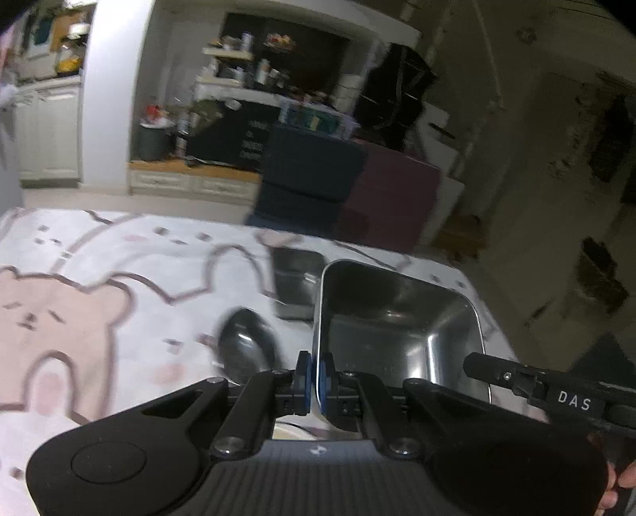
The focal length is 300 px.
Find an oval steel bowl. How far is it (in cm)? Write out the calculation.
Location: (249, 345)
Edge pixels: (216, 356), (272, 334)
Span in pixels = sqrt((272 - 216)^2 + (356 - 334)^2) = 60 px
True span ≈ 7.7 cm
Distance = focal length * true span / span in pixels = 300 * 7.7 / 60 = 38.5 cm
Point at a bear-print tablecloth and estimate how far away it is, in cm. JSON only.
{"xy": [99, 302], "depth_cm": 36.2}
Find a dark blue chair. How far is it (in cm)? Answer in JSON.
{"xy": [310, 179], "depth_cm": 116.1}
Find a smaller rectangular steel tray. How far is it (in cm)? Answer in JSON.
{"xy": [296, 274], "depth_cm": 54.3}
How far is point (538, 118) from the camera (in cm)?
199.7
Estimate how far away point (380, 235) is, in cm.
222.0
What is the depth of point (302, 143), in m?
1.04
